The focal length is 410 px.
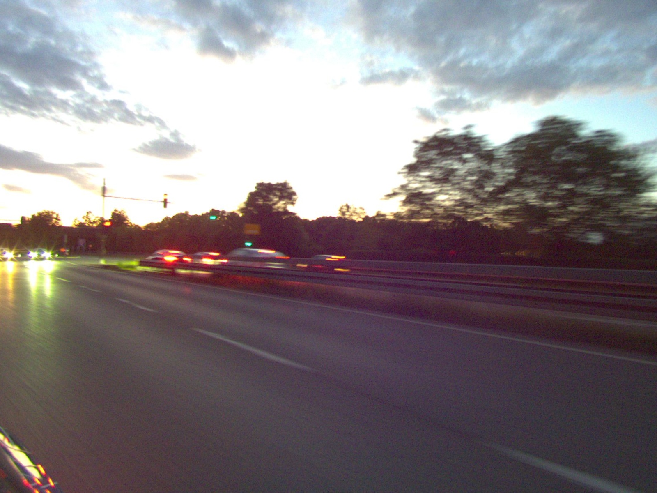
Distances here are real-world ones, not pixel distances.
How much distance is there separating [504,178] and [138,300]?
32723 millimetres

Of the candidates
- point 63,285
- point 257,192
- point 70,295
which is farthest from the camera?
point 257,192

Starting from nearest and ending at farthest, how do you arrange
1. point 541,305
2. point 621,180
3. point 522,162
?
point 541,305 → point 621,180 → point 522,162

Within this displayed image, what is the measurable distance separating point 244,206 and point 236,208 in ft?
22.8

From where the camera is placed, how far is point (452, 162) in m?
35.0

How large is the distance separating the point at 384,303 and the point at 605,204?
21.4 meters

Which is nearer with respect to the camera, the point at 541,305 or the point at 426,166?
the point at 541,305

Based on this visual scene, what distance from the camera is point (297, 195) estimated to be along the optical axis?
57.5 metres

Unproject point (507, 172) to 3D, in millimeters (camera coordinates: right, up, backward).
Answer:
(16107, 6434, -36370)

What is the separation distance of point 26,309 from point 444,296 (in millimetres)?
9918

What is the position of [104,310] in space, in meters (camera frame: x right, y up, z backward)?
(-5.32, -1.49, -9.89)

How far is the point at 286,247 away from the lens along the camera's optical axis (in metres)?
59.7

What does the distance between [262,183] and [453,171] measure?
2879 cm

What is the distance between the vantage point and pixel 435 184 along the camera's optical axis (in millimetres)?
32947

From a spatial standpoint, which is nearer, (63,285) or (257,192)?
(63,285)

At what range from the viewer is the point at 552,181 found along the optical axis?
3009 cm

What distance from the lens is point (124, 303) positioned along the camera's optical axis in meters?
10.9

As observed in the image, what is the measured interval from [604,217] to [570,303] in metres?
27.2

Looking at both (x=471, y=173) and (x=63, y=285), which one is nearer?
(x=63, y=285)

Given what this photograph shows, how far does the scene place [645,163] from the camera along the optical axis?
3123cm

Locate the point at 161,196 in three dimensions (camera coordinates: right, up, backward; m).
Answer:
(-15.16, 4.36, -37.73)

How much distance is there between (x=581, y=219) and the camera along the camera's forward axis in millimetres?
25862

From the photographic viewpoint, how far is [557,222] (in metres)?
26.4
